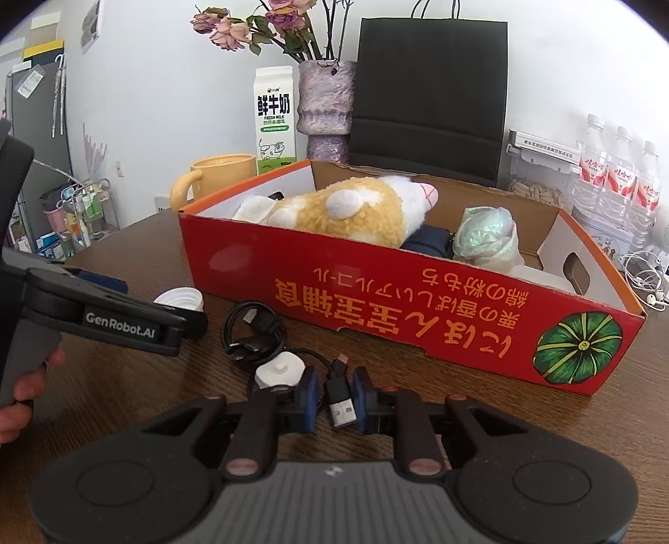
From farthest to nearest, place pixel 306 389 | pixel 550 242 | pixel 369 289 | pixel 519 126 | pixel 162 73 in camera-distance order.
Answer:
pixel 162 73, pixel 519 126, pixel 550 242, pixel 369 289, pixel 306 389

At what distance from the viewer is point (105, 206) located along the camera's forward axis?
139.0 centimetres

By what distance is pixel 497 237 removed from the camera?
0.743 ft

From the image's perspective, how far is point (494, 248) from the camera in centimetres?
22.6

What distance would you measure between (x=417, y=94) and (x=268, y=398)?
1.634ft

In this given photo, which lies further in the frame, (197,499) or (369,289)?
(369,289)

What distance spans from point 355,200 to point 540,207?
264 mm

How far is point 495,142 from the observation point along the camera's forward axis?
1.216 ft

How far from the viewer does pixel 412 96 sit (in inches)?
16.03

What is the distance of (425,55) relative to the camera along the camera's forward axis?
0.36 m

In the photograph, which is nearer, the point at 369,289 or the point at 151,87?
the point at 369,289

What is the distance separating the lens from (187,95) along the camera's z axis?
0.77 metres

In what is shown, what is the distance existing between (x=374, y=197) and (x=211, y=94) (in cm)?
87.0

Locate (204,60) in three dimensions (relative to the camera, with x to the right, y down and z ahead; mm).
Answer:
(-395, -732, 663)

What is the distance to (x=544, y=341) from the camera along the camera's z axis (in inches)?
5.93

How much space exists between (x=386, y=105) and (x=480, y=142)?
6.55 inches

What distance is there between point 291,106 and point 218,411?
21.93 inches

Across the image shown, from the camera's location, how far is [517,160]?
14.36 inches

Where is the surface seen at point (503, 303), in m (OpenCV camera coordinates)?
(0.090, 0.000, 0.149)

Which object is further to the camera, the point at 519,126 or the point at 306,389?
the point at 519,126

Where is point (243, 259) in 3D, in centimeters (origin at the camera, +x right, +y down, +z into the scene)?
(-6.2, -2.9, 20.5)

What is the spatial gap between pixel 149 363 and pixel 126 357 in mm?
23

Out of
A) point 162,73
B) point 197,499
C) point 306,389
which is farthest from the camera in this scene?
point 162,73
